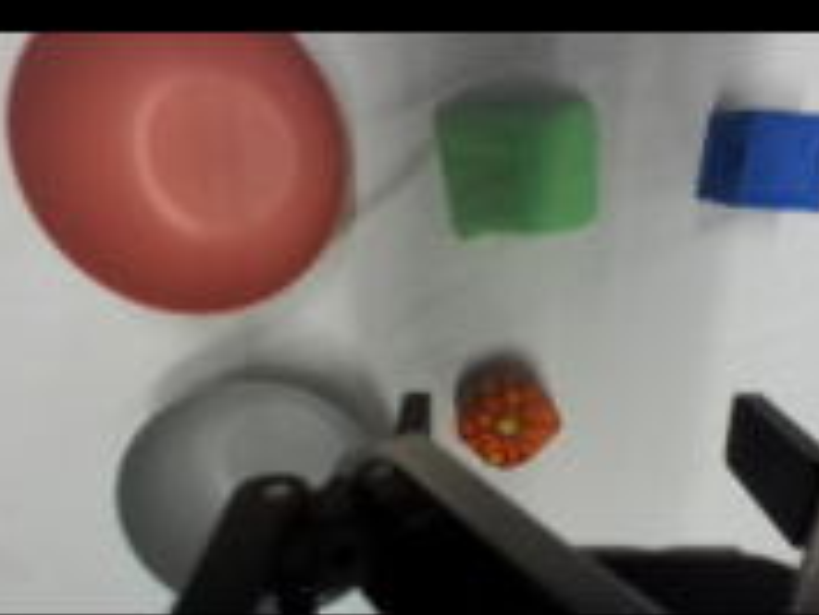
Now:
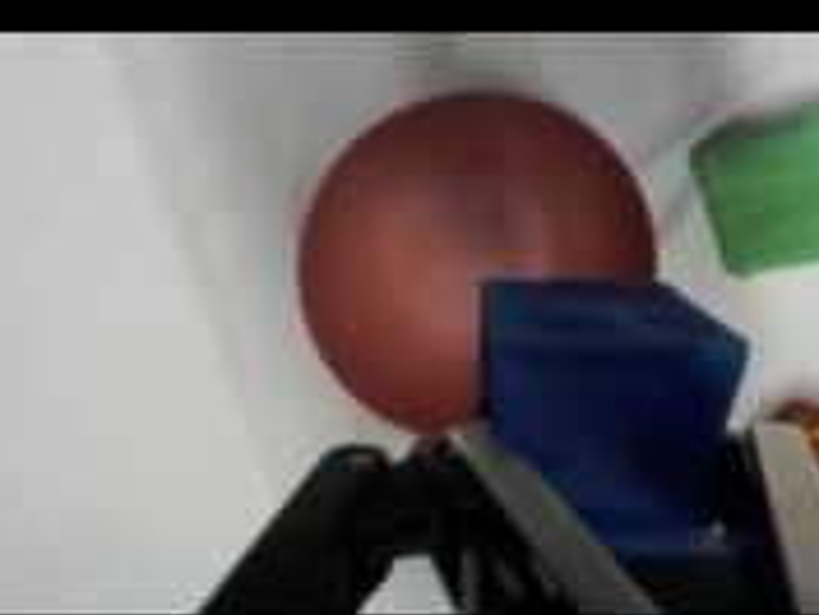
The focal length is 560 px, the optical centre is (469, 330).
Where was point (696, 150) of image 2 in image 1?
[440, 110]
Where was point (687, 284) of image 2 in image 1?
[418, 232]
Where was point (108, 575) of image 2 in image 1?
out of view
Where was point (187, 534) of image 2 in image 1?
out of view
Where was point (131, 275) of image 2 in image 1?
out of view
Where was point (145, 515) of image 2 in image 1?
out of view
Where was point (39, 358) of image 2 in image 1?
out of view
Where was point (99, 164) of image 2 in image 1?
out of view
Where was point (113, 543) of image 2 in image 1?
out of view
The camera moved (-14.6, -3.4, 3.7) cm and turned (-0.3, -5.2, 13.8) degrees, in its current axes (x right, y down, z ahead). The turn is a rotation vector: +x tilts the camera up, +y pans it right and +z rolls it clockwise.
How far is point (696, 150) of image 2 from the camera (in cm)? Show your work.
Same point in image 1: (440, 110)
Lens distortion: small
Corrected for the turn = (440, 110) rotated by (0.3, 5.2, -13.8) degrees = (438, 115)
Shift in x = 438 - 696 = -258 px
Pixels from centre = 438 - 469 = -31 px
Depth = (focal length × move right - pixels from centre × move ahead) / shift = (560 × (-14.6) - (-31) × 3.7) / (-258) = (-8176 - (-114.7)) / (-258) = -8061.3 / (-258) = 31.2 cm
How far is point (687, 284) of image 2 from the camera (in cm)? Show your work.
Same point in image 1: (418, 232)
Lens distortion: small
Corrected for the turn = (418, 232) rotated by (0.3, 5.2, -13.8) degrees = (446, 238)
Shift in x = 446 - 687 = -241 px
Pixels from centre = 446 - 469 = -23 px
Depth = (focal length × move right - pixels from centre × move ahead) / shift = (560 × (-14.6) - (-23) × 3.7) / (-241) = (-8176 - (-85.1)) / (-241) = -8090.9 / (-241) = 33.6 cm
